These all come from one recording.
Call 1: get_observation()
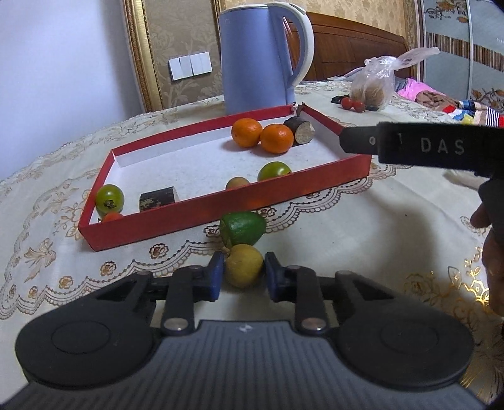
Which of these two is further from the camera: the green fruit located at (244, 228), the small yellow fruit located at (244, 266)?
The green fruit
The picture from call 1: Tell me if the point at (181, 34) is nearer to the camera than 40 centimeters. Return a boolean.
False
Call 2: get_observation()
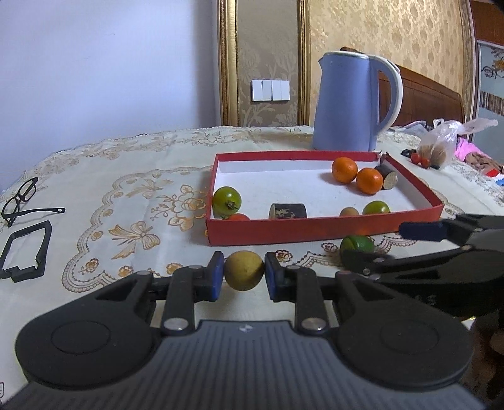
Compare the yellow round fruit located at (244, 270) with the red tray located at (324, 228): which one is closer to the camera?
The yellow round fruit
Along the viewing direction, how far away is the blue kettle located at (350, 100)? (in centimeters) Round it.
41 centimeters
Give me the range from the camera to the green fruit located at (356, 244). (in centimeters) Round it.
20 centimeters
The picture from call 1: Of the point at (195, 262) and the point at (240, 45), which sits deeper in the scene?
The point at (240, 45)
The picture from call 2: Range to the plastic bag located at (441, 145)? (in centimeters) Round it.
39 centimeters
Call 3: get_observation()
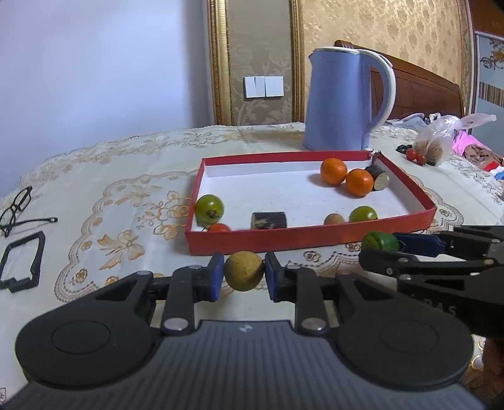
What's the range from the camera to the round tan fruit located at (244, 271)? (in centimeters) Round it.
13 centimeters
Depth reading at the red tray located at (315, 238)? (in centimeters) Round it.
23 centimeters
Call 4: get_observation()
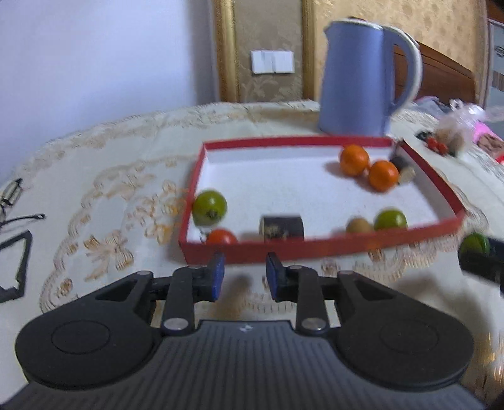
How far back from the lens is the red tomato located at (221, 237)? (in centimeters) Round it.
19 centimeters
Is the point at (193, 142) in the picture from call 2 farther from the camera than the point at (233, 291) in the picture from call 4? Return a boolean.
True
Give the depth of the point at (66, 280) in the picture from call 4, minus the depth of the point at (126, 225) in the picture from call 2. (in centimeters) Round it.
-9 centimeters
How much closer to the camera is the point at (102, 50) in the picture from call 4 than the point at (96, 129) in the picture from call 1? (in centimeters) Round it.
16 centimeters
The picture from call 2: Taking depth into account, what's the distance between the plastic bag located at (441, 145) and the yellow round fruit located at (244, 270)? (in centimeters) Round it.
55 centimeters
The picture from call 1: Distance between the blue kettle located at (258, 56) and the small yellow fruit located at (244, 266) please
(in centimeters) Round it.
37 centimeters
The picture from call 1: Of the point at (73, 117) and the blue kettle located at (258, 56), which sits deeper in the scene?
The point at (73, 117)
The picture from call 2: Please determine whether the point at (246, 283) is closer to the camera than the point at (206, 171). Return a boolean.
True
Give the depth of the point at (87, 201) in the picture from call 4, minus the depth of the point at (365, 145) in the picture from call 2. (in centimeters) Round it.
-17 centimeters
